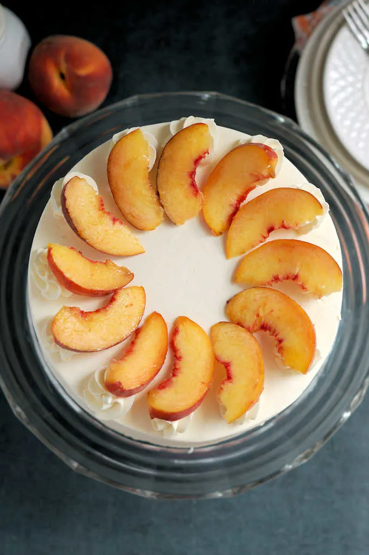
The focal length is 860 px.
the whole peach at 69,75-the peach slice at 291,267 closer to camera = peach slice
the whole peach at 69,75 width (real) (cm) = 6.5
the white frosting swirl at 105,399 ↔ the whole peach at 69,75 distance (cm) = 25.5
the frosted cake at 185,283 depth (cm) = 57.9
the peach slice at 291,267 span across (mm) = 26
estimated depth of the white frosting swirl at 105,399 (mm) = 551
